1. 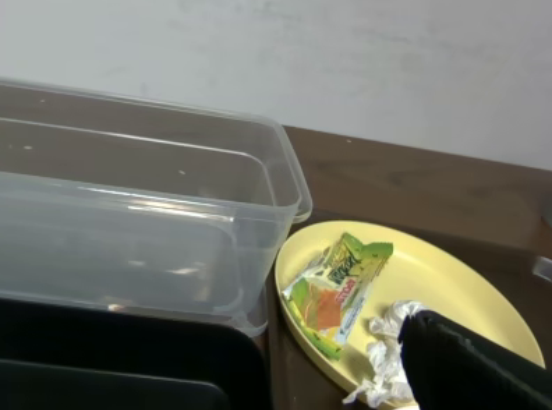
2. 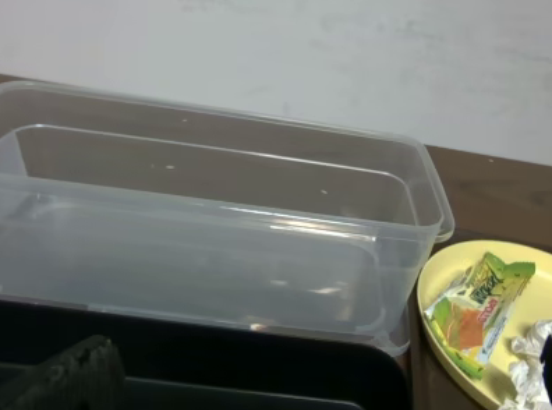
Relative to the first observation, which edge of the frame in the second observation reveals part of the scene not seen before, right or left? Left.
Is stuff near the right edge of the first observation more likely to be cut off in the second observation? Yes.
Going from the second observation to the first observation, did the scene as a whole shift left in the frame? Yes.
